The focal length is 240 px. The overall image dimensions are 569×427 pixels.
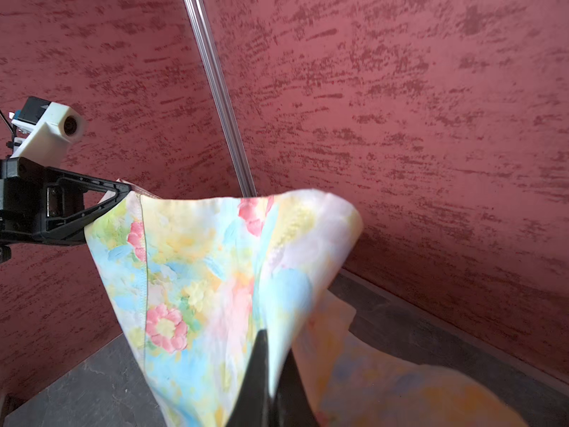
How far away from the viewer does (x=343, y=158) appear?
469 millimetres

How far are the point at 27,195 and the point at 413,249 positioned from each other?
0.54 m

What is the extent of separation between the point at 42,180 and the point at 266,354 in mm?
275

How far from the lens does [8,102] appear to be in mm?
400

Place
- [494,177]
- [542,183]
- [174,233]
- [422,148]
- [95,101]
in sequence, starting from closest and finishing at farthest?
[174,233], [542,183], [494,177], [422,148], [95,101]

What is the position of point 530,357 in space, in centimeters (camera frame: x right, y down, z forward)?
(37.2, 20.4, 39.7)

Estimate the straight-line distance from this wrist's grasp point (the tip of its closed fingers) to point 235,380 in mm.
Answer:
81

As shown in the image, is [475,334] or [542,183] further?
[475,334]

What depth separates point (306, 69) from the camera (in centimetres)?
43.6

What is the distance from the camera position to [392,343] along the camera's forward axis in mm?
447

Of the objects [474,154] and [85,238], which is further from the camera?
[474,154]

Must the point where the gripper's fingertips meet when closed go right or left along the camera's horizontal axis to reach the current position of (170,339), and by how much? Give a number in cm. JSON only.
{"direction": "left", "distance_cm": 9.6}

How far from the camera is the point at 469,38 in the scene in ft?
0.89

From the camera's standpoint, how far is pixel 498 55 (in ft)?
0.86

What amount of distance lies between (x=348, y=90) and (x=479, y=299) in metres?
0.38

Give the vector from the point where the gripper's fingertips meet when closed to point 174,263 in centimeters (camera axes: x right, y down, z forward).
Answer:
(-9.7, -0.5, 12.2)

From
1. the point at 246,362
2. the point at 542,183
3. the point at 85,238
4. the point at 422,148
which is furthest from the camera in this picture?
the point at 422,148

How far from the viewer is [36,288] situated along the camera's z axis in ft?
1.61

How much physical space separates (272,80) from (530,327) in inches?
22.85

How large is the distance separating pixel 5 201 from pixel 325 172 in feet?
1.55

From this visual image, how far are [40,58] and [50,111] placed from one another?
0.33 m

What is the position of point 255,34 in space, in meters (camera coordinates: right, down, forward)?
(-0.061, -0.345, 0.485)

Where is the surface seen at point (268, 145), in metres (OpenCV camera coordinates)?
(-0.044, -0.168, 0.630)

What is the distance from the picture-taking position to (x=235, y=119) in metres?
0.69

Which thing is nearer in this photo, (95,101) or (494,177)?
(494,177)

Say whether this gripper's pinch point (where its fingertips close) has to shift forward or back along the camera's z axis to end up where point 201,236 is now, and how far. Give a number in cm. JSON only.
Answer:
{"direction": "forward", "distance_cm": 11.4}

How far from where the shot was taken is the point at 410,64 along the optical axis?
32.0 centimetres
